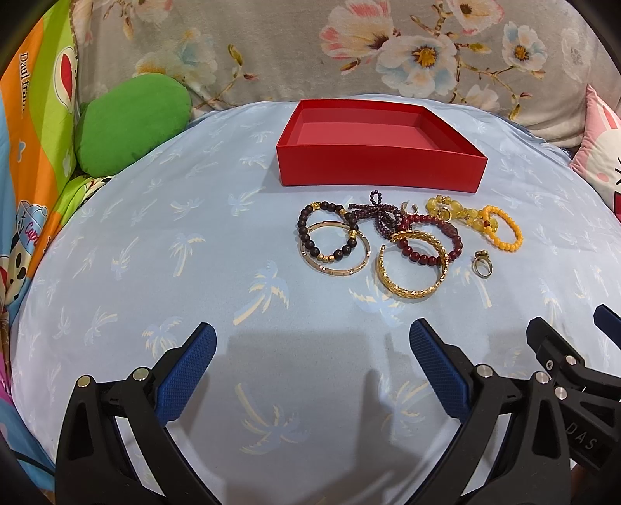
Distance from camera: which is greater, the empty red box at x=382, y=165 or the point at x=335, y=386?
empty red box at x=382, y=165
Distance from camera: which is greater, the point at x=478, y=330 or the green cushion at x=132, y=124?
green cushion at x=132, y=124
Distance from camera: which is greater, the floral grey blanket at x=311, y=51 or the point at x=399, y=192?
floral grey blanket at x=311, y=51
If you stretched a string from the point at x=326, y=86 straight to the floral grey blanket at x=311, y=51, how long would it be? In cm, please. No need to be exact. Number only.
11
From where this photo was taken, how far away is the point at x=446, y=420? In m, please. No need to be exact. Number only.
0.10
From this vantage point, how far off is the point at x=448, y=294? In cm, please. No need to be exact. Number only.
16
